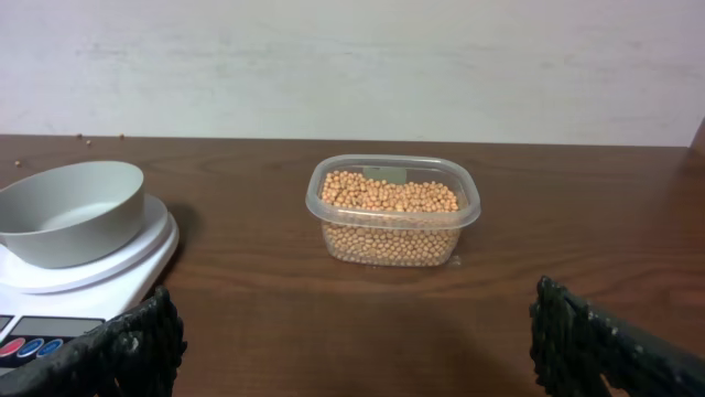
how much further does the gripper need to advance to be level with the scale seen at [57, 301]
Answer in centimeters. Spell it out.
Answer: Fifteen centimetres
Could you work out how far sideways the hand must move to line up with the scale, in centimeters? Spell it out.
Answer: Left: twenty-three centimetres
